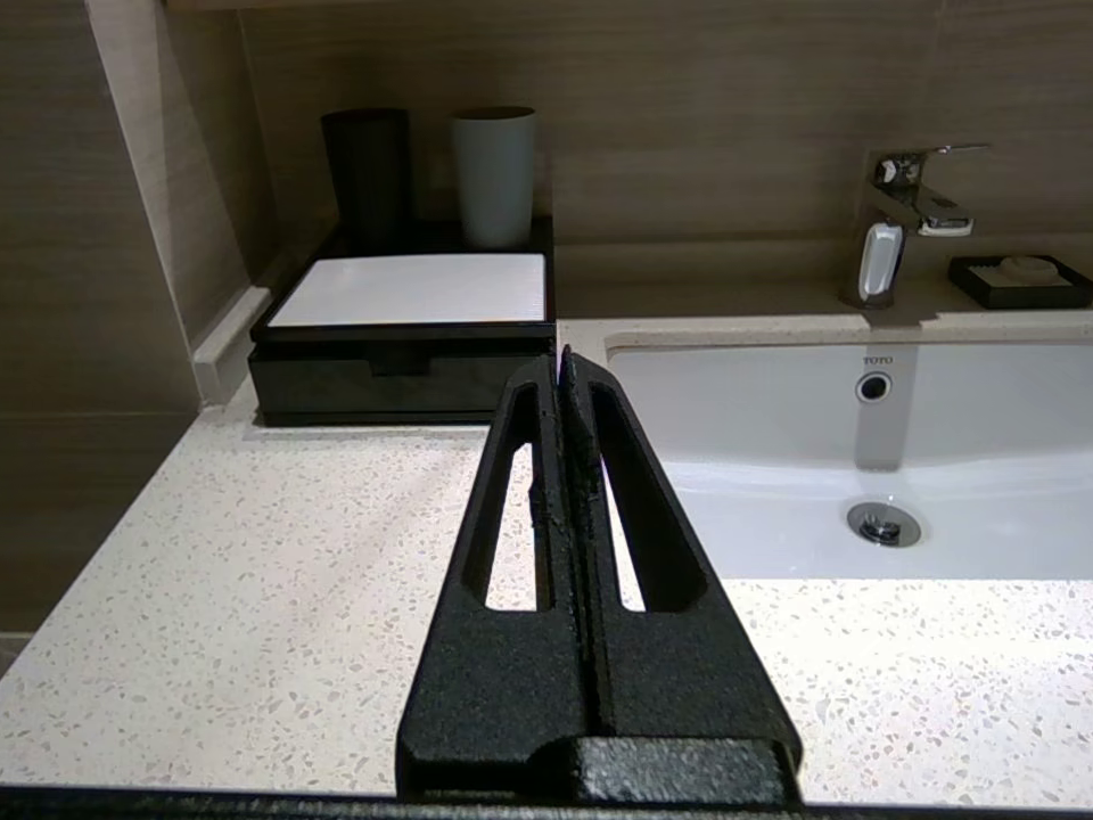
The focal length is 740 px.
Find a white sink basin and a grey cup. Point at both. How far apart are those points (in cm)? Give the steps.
White sink basin: pixel (1045, 445), depth ≈ 65.8 cm
Grey cup: pixel (493, 132), depth ≈ 58.8 cm
Difference across the image ≈ 56.0 cm
Depth difference = 65.8 − 58.8 = 7.0 cm
Distance = √(difference across the image² + depth difference²) = √(56.0² + 7.0²) = 56.4 cm
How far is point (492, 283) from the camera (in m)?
0.57
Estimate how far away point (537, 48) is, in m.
0.64
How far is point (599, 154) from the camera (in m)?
0.68
